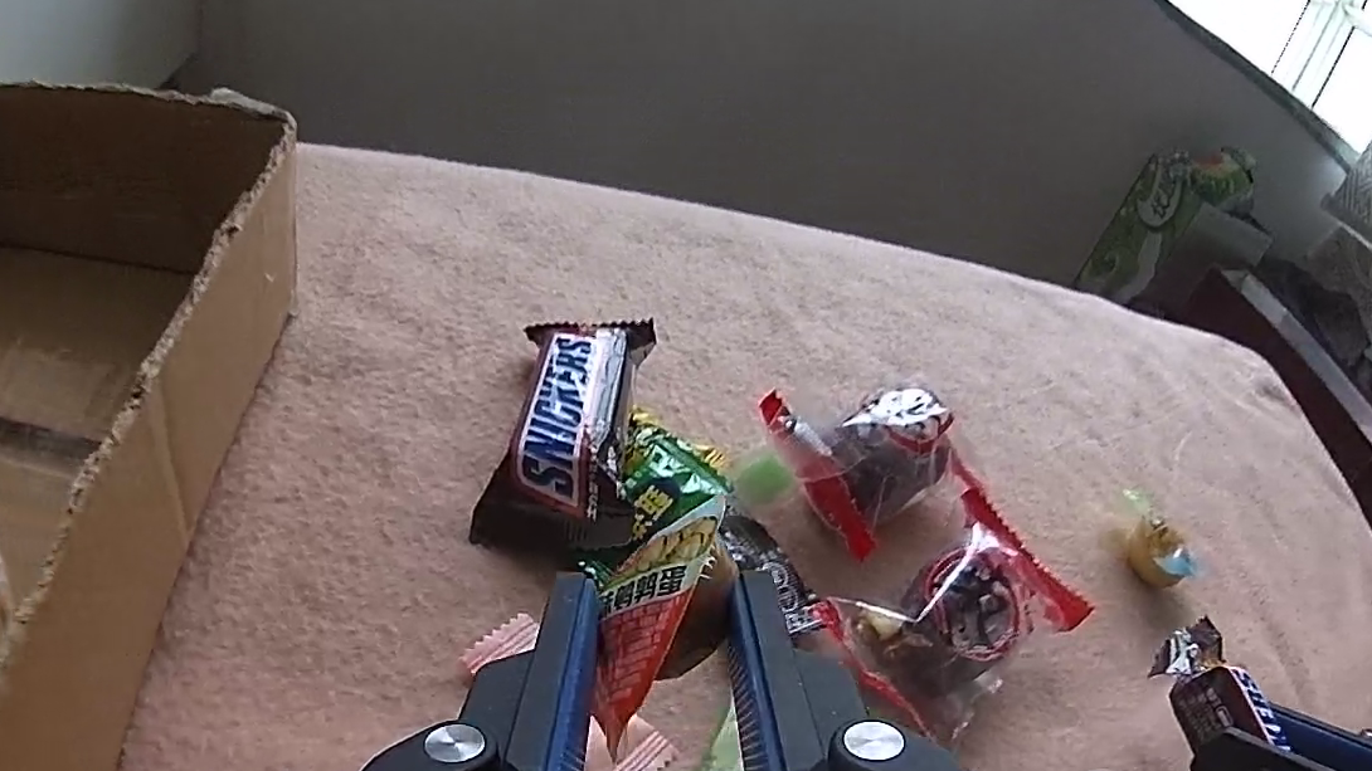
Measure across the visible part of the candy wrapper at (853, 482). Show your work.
True size ≈ 4.1 cm
Edge pixels: (851, 413), (857, 559)
Apparent size = sqrt((857 - 851)^2 + (559 - 413)^2) = 146 px
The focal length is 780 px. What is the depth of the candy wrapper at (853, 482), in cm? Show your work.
Depth = focal length * true size / apparent size = 780 * 4.1 / 146 = 21.9 cm
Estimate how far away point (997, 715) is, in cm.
19.0
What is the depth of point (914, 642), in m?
0.175
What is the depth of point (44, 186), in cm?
19.2
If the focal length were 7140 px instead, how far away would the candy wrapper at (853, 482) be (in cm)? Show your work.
Depth = focal length * true size / apparent size = 7140 * 4.1 / 146 = 200.5 cm
